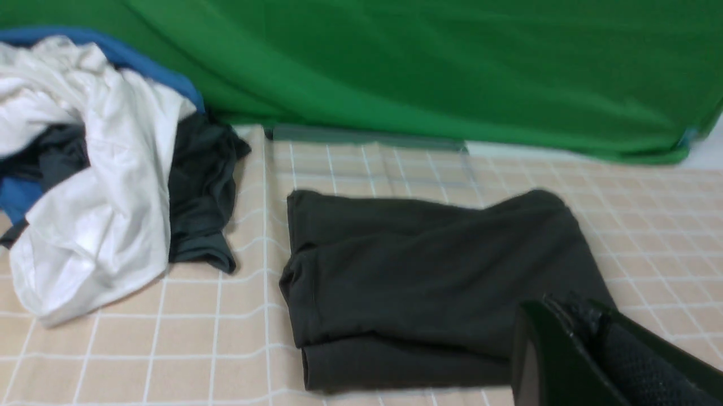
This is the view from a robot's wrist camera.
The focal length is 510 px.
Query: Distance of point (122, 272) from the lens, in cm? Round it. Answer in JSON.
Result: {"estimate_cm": 45}
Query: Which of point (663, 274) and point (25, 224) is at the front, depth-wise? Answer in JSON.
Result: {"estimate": "point (25, 224)"}
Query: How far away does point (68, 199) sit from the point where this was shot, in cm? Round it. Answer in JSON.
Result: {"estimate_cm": 45}
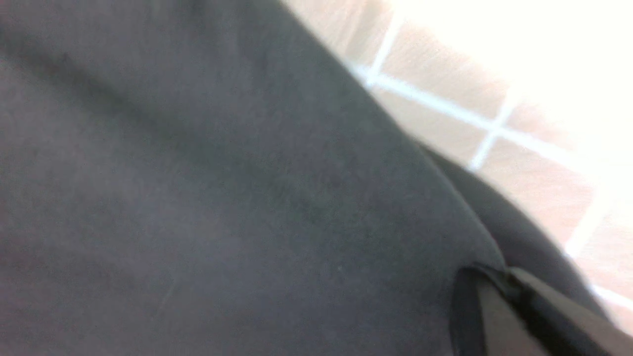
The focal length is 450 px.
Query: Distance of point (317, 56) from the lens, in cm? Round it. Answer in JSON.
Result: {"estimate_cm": 14}
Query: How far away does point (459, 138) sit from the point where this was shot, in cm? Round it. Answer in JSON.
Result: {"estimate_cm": 15}
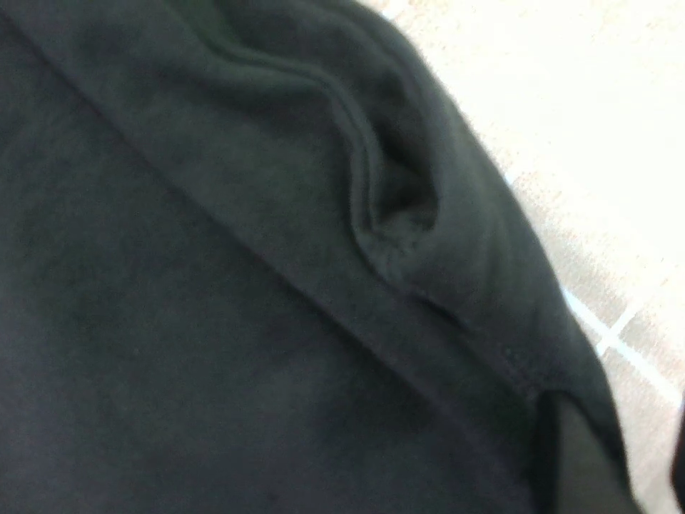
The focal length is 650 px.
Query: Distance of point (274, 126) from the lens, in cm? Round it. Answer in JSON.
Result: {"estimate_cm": 14}
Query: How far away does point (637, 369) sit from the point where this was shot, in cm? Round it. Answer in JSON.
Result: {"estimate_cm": 16}
